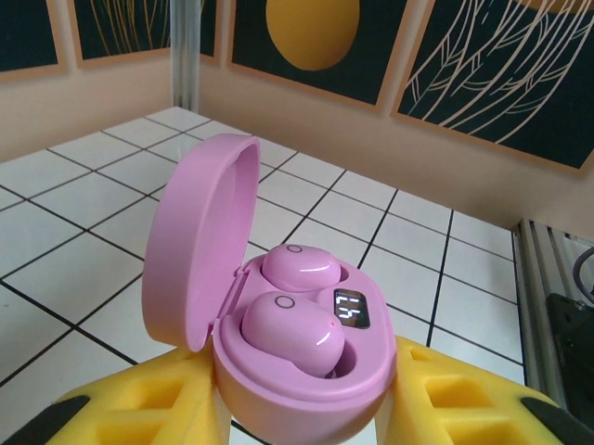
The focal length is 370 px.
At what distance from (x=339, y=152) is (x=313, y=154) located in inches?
2.23

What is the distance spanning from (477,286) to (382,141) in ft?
1.093

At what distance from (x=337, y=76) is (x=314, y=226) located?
1.060 ft

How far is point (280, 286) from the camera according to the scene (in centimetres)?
9.3

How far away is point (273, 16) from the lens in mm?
672

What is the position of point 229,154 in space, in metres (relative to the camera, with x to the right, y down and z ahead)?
(-0.012, -0.013, 0.068)

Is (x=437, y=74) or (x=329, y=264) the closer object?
(x=329, y=264)

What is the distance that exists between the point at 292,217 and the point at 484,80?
0.385 meters

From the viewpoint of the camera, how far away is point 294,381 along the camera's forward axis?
0.064 m

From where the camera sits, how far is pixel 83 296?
35.5 cm

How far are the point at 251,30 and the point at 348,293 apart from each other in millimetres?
729

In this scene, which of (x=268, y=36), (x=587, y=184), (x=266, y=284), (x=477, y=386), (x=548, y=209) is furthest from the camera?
(x=268, y=36)

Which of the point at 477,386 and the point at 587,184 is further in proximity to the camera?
the point at 587,184

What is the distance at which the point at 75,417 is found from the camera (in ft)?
0.186

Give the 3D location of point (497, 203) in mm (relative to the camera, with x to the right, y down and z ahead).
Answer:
(370, -39, 666)

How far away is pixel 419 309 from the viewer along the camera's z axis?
1.395ft

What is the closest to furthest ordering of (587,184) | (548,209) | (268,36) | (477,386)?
(477,386), (587,184), (548,209), (268,36)

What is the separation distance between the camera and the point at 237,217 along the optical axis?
10.3 centimetres

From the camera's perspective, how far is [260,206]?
0.534 m

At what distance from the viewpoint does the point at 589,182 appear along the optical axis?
1.945 feet

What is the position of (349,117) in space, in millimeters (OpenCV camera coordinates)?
(104, -206, 704)

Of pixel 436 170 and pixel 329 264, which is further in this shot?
pixel 436 170

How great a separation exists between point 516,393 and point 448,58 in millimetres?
646
